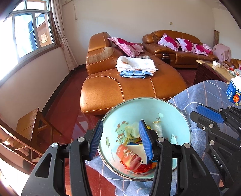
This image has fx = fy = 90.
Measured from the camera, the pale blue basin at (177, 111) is 21.1cm away.
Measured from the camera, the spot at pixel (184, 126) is 18.1cm away.
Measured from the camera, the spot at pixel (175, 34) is 167.7cm away.
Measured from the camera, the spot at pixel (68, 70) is 201.9cm away.
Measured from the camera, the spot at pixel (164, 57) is 145.3cm away.
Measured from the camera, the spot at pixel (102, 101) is 70.7cm away.
